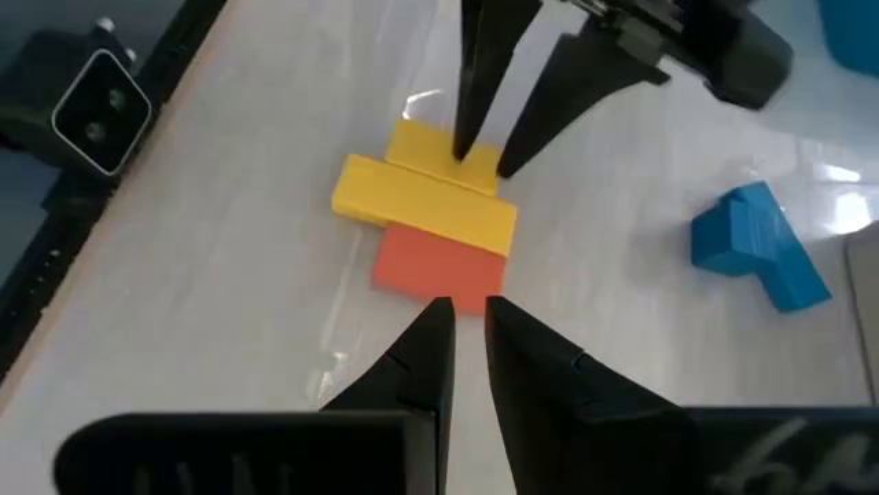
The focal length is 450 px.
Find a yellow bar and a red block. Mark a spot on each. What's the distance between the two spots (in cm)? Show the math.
Yellow bar: pixel (382, 194), depth ≈ 21.3 cm
Red block: pixel (431, 267), depth ≈ 20.5 cm
Offset in the image plane ≈ 4.1 cm
Depth offset = 21.3 - 20.5 = 0.8 cm
Total distance = √(offset in the image plane² + depth offset²) = √(4.1² + 0.8²) = 4.2 cm
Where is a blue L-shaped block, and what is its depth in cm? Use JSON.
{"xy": [746, 242], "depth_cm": 22.7}
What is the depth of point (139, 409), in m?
0.173
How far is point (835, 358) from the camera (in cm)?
24.4
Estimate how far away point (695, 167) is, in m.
0.274
